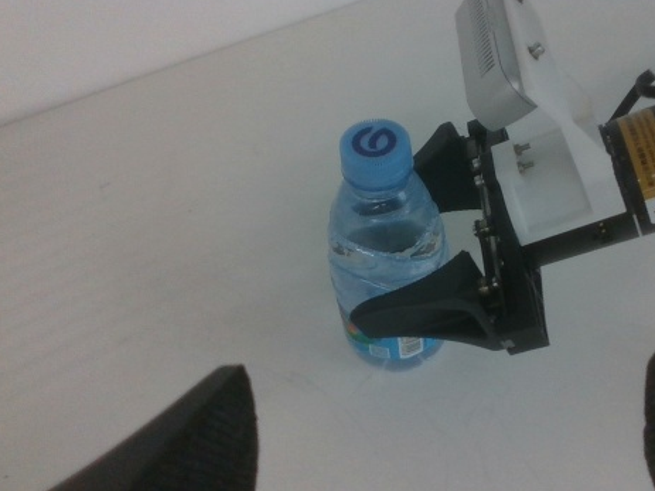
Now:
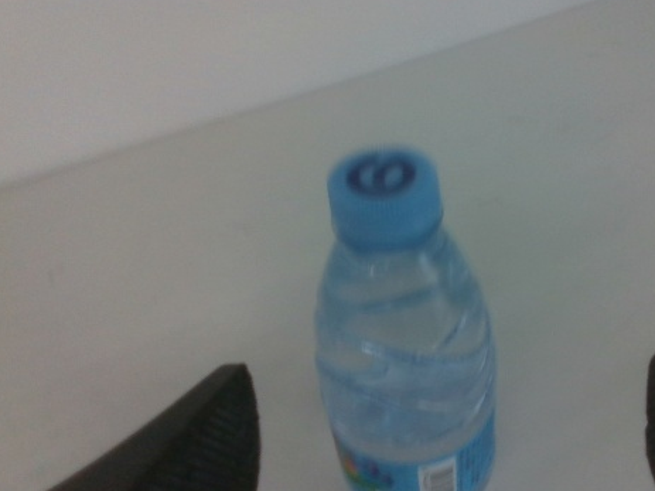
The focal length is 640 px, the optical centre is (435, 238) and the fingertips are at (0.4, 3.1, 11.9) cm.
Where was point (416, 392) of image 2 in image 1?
[396, 278]
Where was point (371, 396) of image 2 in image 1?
[366, 280]
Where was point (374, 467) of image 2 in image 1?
[367, 328]
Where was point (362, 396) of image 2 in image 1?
[361, 280]
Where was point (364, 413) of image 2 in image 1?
[361, 291]
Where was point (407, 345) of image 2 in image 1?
[390, 250]
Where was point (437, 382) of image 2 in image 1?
[410, 271]
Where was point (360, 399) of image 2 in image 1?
[359, 282]
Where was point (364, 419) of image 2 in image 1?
[361, 295]
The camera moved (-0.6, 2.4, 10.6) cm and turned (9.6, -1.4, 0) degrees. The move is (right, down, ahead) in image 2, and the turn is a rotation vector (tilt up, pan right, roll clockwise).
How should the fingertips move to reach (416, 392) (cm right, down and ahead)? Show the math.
Same point in image 1: (396, 278)
Lens distortion: small
Corrected for the turn = (396, 278) rotated by (-9.6, 1.4, 0) degrees = (411, 388)
Disparity in x = 411 - 416 = -5 px, too small to triangulate
Estimated depth ≈ 22.1 cm
Right of the camera = (x - centre x) * depth / focal length = (416 - 435) * 22.1 / 640 = -0.7 cm
Down from the camera = (y - centre y) * depth / focal length = (392 - 238) * 22.1 / 640 = 5.3 cm
Offset = (right, down, depth) - fingertips = (-0.7, 5.3, 22.1) - (0.4, 3.1, 11.9) = (-1.1, 2.2, 10.2) cm
Would closing now pinch that exact spot? no
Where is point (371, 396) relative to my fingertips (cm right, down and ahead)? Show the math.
Same point in image 1: (366, 280)
Lens distortion: small
Corrected for the turn = (366, 280) rotated by (-9.6, 1.4, 0) degrees = (380, 390)
Disparity in x = 380 - 371 = 9 px, too small to triangulate
Estimated depth ≈ 22.4 cm
Right of the camera = (x - centre x) * depth / focal length = (371 - 435) * 22.4 / 640 = -2.2 cm
Down from the camera = (y - centre y) * depth / focal length = (396 - 238) * 22.4 / 640 = 5.5 cm
Offset = (right, down, depth) - fingertips = (-2.2, 5.5, 22.4) - (0.4, 3.1, 11.9) = (-2.6, 2.4, 10.5) cm
Would closing now pinch that exact spot? no
